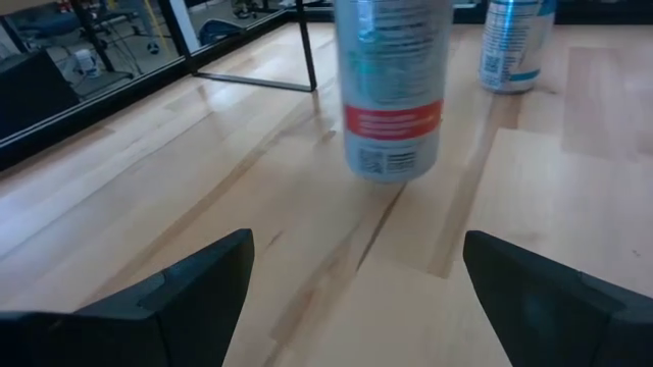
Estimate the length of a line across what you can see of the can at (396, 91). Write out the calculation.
Actual size ≈ 5.9 cm
Edges: (341, 91), (444, 91)
Apparent size = 444 − 341 = 103 px
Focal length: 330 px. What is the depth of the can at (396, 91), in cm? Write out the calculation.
Depth = focal length × actual size ÷ apparent size = 330 × 5.9 ÷ 103 = 18.9 cm
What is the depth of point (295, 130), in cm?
30.4
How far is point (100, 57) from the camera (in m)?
2.979
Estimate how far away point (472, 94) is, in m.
0.312
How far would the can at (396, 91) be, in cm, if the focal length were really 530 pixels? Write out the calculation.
Depth = focal length × actual size ÷ apparent size = 530 × 5.9 ÷ 103 = 30.4 cm
